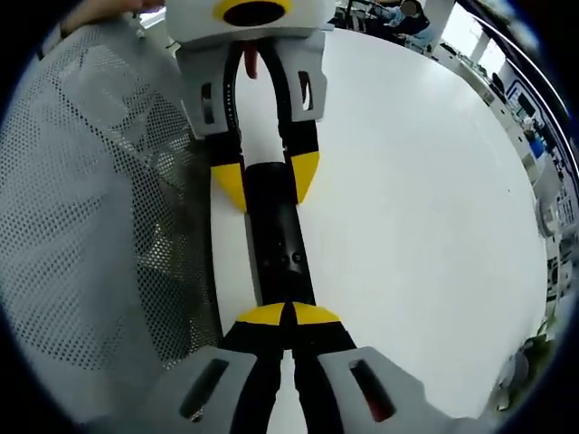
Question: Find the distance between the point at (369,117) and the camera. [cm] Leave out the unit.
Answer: 21.8

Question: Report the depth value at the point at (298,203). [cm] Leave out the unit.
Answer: 16.7

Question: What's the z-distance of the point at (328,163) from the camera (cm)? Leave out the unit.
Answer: 18.7

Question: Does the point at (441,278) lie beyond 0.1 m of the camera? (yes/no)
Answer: yes

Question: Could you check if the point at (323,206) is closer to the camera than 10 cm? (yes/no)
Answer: no

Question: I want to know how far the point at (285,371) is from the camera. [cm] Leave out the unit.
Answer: 12.1

